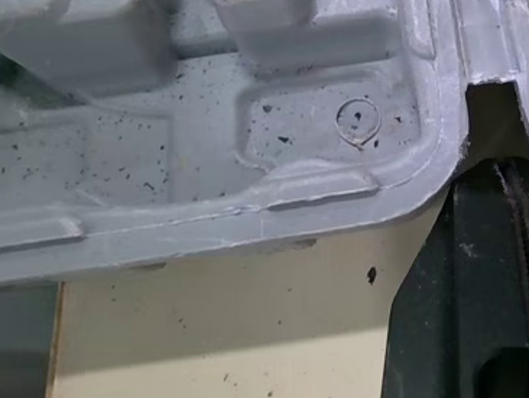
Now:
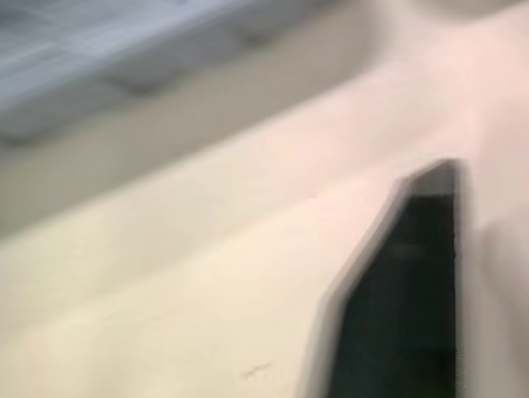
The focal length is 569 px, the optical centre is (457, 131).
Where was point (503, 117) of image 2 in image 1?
out of view
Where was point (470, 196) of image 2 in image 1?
out of view
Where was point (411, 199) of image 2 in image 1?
on the gripper
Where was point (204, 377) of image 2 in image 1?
out of view
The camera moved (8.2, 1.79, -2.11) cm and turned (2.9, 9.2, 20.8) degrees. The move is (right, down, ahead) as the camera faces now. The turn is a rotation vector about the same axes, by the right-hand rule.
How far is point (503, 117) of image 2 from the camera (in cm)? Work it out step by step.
Same point in image 1: out of view, so can't triangulate
Depth ≈ 12.0 cm
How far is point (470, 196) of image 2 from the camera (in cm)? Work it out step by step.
Same point in image 1: out of view, so can't triangulate
Depth ≈ 11.3 cm
